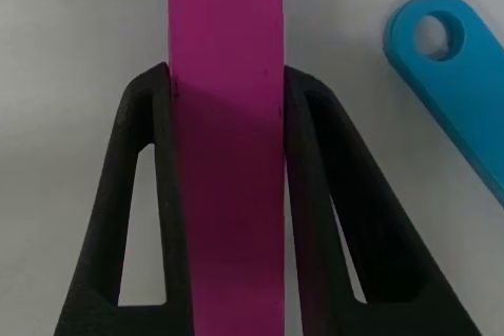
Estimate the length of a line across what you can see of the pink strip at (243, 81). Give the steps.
Real size ≈ 1.8 cm
Edges: (173, 83), (283, 81)
Size in the image = √((283 - 173)² + (83 - 81)²) = 110 px
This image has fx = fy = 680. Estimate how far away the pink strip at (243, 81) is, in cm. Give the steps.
Distance = focal length × real size / size in the image = 680 × 1.8 / 110 = 11.1 cm
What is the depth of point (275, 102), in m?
0.114
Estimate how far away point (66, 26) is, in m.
0.136
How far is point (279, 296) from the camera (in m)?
0.119
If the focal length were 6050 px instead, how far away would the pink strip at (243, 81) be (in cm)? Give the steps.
Distance = focal length × real size / size in the image = 6050 × 1.8 / 110 = 99.0 cm
